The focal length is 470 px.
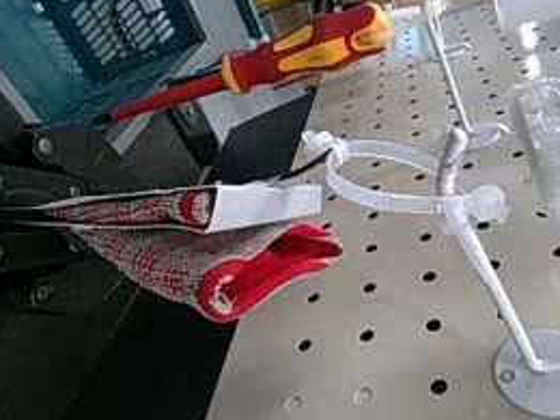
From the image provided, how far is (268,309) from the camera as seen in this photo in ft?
0.790

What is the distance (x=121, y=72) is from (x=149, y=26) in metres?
0.064

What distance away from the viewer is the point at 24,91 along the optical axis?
1.665 ft

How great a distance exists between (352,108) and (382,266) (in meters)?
0.213

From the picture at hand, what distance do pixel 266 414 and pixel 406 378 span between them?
0.193ft

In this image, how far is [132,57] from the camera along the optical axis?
1.898 feet

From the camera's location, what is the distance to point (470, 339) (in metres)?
0.176

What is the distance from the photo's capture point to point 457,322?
184 mm

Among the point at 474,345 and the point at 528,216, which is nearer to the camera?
the point at 474,345

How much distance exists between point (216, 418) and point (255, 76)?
0.186 m

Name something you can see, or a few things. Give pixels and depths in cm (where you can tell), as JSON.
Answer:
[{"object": "folded backing card", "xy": [266, 207]}, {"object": "pegboard hook", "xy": [490, 272], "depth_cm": 12.3}]

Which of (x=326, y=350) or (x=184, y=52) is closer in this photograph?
(x=326, y=350)

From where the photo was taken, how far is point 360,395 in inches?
7.03

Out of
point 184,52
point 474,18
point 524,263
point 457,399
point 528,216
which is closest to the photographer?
point 457,399

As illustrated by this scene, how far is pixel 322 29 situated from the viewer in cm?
25.6

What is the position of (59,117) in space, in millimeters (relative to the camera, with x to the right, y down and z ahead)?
(-230, -98, 527)

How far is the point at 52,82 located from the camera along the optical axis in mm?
542

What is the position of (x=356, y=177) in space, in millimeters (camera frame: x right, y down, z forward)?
(51, -22, 309)
